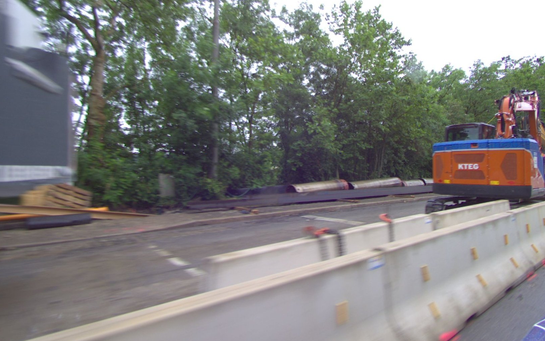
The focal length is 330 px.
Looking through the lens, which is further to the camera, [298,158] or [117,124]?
[298,158]

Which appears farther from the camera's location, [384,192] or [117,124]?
[384,192]

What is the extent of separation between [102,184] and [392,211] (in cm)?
939

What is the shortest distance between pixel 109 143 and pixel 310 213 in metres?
7.93

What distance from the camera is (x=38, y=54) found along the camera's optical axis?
367 cm

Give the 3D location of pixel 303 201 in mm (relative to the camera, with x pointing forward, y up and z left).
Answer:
(13160, -1162, -1224)

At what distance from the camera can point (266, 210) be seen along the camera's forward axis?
33.8 ft

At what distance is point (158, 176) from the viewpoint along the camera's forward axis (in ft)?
38.9

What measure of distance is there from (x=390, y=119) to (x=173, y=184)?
524 inches

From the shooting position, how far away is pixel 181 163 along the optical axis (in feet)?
40.9

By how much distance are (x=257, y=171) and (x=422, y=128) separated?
1352 centimetres

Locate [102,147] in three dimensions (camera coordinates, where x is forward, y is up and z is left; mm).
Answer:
(12148, 815, 6143)

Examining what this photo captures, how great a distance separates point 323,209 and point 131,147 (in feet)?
23.6

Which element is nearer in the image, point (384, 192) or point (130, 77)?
point (130, 77)

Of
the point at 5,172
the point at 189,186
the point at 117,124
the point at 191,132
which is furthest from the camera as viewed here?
the point at 117,124

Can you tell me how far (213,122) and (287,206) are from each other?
12.8ft

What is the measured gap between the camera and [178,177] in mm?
11989

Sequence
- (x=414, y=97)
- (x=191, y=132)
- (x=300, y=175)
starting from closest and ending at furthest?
(x=191, y=132) → (x=300, y=175) → (x=414, y=97)

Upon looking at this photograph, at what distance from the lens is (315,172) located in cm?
1803

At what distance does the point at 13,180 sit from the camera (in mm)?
2832

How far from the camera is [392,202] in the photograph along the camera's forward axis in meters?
14.1

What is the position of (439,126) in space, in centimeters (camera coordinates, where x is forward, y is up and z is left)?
(2417, 313, -1226)

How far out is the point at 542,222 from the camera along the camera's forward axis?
226 inches
